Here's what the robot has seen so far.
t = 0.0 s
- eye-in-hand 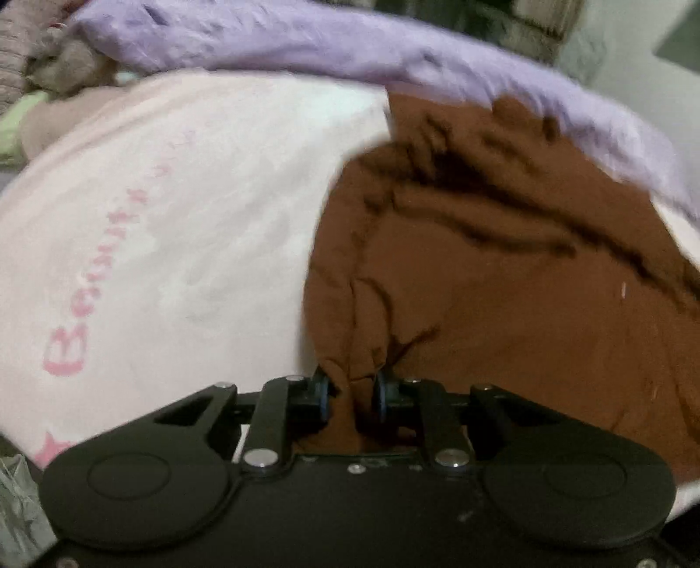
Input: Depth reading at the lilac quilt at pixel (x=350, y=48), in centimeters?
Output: 48.6 cm.
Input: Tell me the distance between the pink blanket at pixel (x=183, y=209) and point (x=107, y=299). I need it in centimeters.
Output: 9.7 cm.
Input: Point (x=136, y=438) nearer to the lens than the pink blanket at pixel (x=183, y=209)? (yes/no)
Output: Yes.
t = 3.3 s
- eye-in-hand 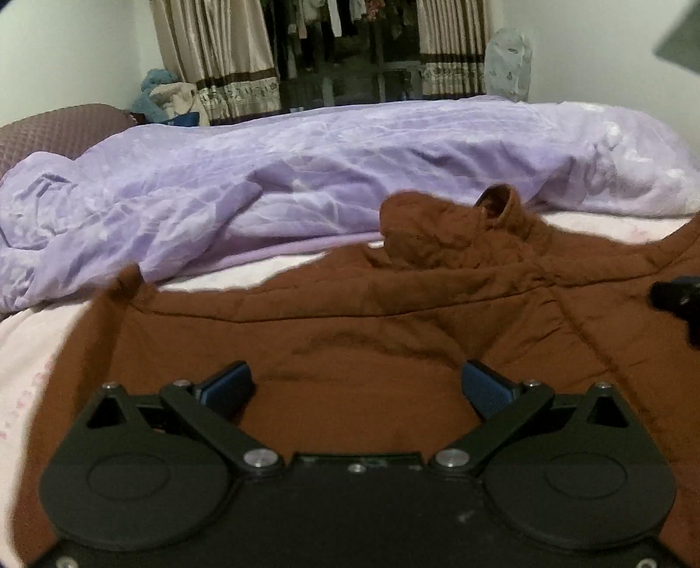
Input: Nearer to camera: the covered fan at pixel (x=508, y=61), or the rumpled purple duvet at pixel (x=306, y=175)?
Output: The rumpled purple duvet.
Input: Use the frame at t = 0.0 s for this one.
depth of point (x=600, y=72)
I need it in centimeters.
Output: 154.0 cm.
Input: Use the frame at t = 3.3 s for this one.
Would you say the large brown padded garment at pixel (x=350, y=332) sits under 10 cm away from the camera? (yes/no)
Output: No.
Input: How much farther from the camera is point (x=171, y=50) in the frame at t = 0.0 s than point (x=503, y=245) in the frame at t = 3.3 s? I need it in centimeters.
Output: 23.8 cm.
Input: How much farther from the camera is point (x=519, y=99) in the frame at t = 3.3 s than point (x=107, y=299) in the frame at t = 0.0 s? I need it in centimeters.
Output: 161.3 cm.
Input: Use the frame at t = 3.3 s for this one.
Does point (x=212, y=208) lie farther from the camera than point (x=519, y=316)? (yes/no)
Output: Yes.
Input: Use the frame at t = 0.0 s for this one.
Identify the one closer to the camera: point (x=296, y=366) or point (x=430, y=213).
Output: Point (x=296, y=366).
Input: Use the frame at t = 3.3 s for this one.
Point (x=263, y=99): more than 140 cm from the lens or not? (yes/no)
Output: Yes.
